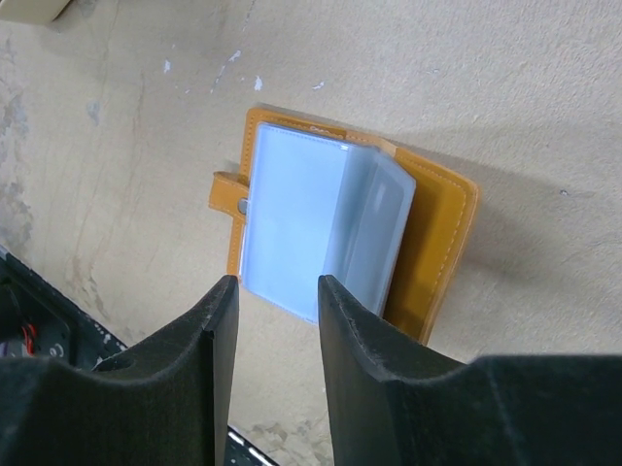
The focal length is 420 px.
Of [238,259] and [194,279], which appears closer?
[238,259]

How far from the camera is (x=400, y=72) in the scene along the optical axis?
189 millimetres

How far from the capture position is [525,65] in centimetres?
16.7

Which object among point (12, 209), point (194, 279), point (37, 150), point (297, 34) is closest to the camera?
point (297, 34)

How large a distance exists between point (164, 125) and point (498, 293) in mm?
215

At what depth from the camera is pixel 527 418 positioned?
32 millimetres

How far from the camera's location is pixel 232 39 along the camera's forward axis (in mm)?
228

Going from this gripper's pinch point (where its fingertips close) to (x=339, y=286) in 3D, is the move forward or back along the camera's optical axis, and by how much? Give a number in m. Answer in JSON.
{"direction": "back", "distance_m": 0.020}

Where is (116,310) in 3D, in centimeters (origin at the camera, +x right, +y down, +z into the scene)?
(-16.2, 6.4, 33.9)

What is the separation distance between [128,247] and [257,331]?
4.96 inches

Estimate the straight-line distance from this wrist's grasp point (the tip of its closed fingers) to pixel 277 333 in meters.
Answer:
0.117

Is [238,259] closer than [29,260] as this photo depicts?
Yes

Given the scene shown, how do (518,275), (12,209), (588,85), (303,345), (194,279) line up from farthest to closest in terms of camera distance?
1. (12,209)
2. (194,279)
3. (303,345)
4. (518,275)
5. (588,85)

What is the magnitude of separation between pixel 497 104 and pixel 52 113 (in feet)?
1.064

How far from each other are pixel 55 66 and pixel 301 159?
0.821 feet

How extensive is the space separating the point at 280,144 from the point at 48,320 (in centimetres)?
32.5

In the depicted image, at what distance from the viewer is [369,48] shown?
0.635ft

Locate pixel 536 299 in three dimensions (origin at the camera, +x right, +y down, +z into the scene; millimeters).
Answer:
(94, 28, 181)

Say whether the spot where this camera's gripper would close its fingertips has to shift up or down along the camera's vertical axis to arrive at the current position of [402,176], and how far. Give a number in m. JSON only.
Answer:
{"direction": "up", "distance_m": 0.041}

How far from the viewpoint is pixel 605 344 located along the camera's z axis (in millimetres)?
172

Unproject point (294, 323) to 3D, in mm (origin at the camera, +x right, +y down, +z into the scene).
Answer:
(-10, 54, 249)

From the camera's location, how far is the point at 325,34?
203mm

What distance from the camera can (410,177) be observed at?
178mm

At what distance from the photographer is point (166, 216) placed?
0.284m

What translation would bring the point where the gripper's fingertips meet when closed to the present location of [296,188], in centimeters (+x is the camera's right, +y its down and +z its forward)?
(0.5, -3.7, 4.0)

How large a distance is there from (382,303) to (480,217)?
0.183ft

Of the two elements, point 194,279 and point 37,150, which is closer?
point 194,279
